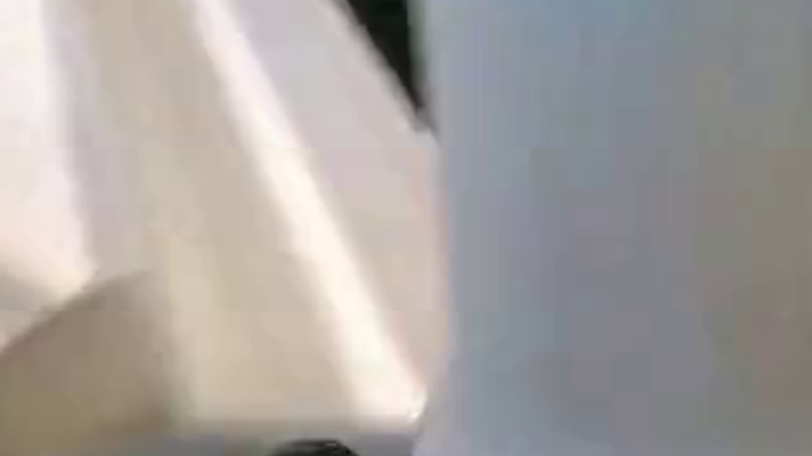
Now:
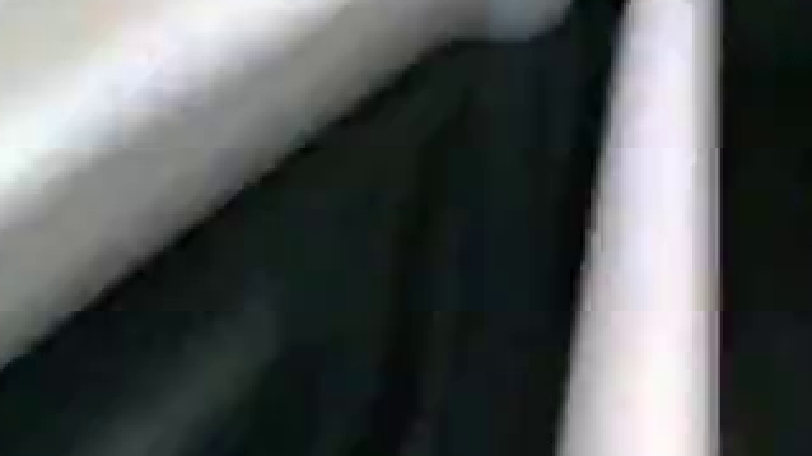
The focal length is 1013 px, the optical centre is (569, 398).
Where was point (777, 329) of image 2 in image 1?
out of view
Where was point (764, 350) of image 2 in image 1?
out of view
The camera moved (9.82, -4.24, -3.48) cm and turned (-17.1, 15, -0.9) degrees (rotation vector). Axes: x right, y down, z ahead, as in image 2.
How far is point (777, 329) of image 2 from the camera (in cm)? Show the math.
In image 1: out of view, so can't triangulate
Estimated depth ≈ 24.3 cm
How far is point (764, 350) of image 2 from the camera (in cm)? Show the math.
In image 1: out of view, so can't triangulate
Estimated depth ≈ 23.8 cm
